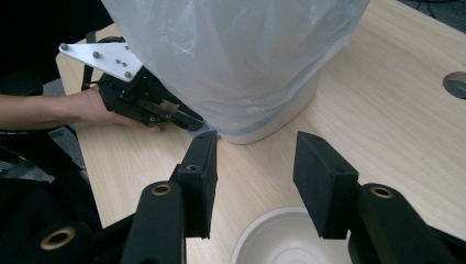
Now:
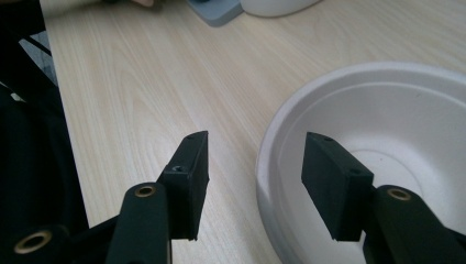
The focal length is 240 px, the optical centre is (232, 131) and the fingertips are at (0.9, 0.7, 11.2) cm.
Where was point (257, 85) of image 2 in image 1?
[232, 198]
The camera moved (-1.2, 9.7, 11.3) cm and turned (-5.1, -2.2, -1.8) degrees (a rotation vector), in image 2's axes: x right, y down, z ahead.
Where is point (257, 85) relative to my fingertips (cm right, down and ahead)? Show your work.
Same point in image 1: (232, 198)
Lens distortion: small
Without the rotation = (232, 198) rotated by (5.1, 2.2, 1.8) degrees = (239, 176)
Parallax in y = 176 - 85 = 91 px
Pixels from centre = 176 - 131 = 45 px
Depth = (focal length · move down - pixels from centre · move ahead) / parallax = (240 · 9.7 - 45 · 11.3) / 91 = (2328 - 508.5) / 91 = 1819.5 / 91 = 20.0 cm
Right of the camera = (x - centre x) · depth / focal length = (257 - 232) · 20.0 / 240 = 2.1 cm
Down from the camera = (y - centre y) · depth / focal length = (85 - 131) · 20.0 / 240 = -3.8 cm
Offset = (right, down, depth) - fingertips = (2.1, -3.8, 20.0) - (0.9, 0.7, 11.2) = (1.2, -4.5, 8.8) cm
Between the fingers? no
